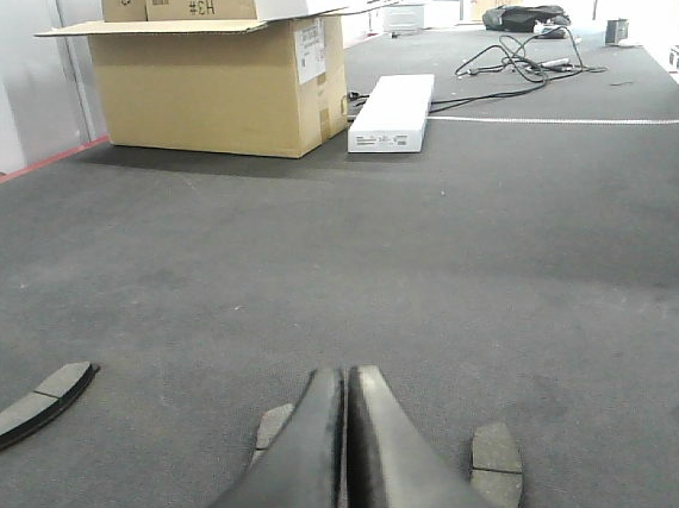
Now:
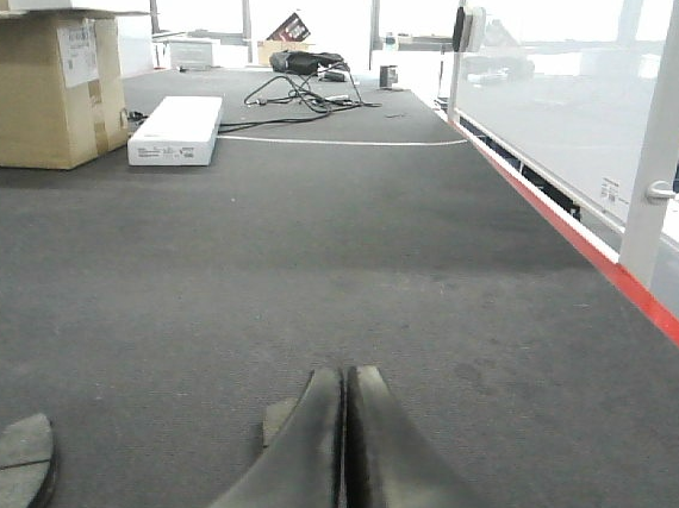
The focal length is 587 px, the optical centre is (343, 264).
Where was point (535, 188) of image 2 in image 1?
out of view
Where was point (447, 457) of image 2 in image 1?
[655, 507]
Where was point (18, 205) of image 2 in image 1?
[260, 195]
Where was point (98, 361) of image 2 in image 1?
[329, 357]
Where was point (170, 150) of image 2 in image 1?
[385, 138]
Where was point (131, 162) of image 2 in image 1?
[350, 150]
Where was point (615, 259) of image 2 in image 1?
out of view
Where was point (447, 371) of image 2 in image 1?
[663, 412]
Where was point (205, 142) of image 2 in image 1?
[417, 130]
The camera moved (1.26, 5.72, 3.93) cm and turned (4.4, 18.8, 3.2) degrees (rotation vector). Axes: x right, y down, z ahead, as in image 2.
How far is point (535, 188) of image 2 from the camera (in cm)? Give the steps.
In image 1: out of view, so can't triangulate
Estimated depth: about 99.3 cm
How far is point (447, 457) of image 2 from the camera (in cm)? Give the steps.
In image 1: (655, 507)
Lens distortion: small
Corrected for the turn = (655, 507) rotated by (-4.4, -18.8, -3.2) degrees = (457, 520)
Shift in y = 520 - 457 = 63 px
Pixels from centre = 520 - 264 = 256 px
Depth = (focal length * move down - pixels from centre * move ahead) / shift = (587 * 5.72 - 256 * 3.93) / 63 = (3357.64 - 1006.08) / 63 = 2351.56 / 63 = 37.3 cm
